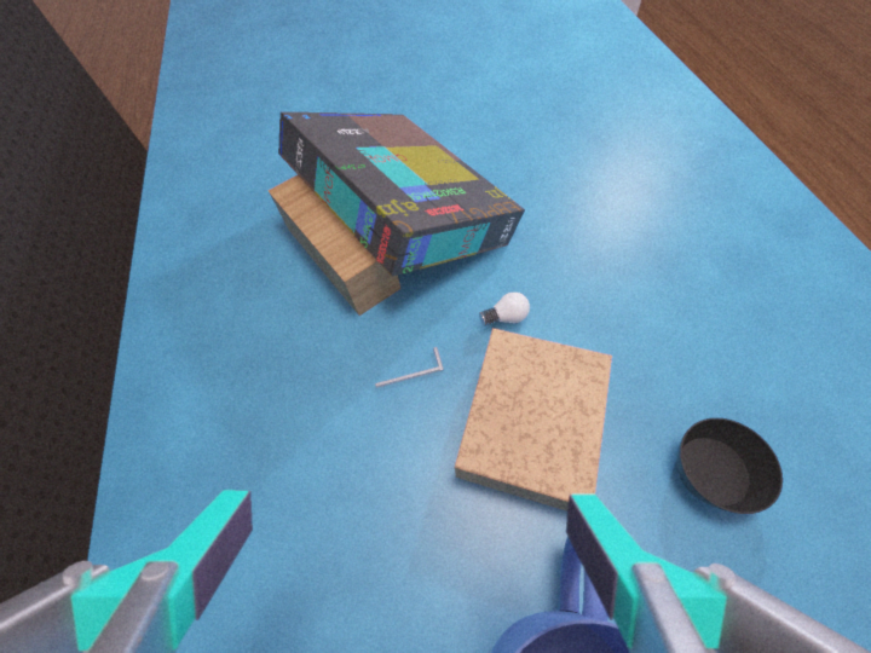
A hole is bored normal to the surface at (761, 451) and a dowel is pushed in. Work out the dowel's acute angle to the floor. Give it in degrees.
14
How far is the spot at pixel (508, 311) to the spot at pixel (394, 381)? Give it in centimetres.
10
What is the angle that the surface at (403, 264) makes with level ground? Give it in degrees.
90
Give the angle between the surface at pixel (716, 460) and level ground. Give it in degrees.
0
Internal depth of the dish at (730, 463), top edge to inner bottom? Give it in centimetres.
2
